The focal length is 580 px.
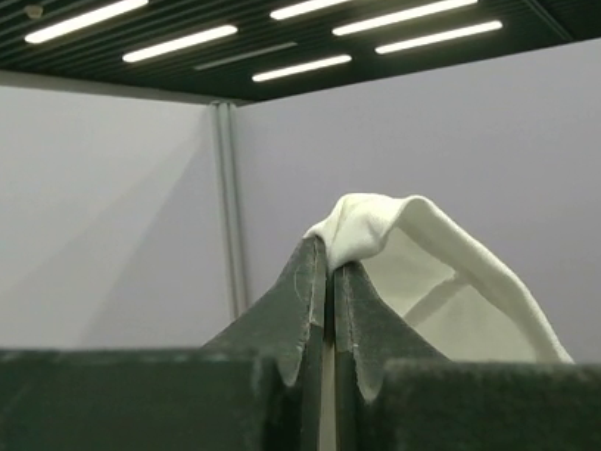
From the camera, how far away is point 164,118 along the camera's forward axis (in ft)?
3.12

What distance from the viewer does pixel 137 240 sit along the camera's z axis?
897mm

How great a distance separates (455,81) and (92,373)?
85.9cm

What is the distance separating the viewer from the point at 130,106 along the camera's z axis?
894 millimetres

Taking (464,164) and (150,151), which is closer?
(464,164)

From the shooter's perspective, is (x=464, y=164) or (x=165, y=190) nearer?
(x=464, y=164)

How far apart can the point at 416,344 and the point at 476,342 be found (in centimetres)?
8.6

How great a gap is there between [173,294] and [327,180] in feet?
1.02

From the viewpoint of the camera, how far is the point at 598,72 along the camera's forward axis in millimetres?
728

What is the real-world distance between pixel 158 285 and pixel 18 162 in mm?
285

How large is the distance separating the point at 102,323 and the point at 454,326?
0.76 m

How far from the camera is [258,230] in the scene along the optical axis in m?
1.04

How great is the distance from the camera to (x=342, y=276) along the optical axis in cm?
11.7

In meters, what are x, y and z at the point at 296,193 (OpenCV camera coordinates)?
(-0.006, -0.055, 0.993)

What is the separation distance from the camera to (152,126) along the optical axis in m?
0.93

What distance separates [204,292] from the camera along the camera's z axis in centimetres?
100.7

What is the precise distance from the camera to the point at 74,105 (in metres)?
0.81

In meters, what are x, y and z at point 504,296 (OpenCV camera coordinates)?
(0.057, 0.020, 0.159)

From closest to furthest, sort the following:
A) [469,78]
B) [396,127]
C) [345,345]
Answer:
[345,345] → [469,78] → [396,127]

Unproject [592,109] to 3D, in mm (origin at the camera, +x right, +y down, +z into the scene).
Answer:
(390, -153, 734)

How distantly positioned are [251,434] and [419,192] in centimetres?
86.1

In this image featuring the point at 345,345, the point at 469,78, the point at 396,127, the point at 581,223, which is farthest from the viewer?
the point at 396,127

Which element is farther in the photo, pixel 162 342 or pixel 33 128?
pixel 162 342
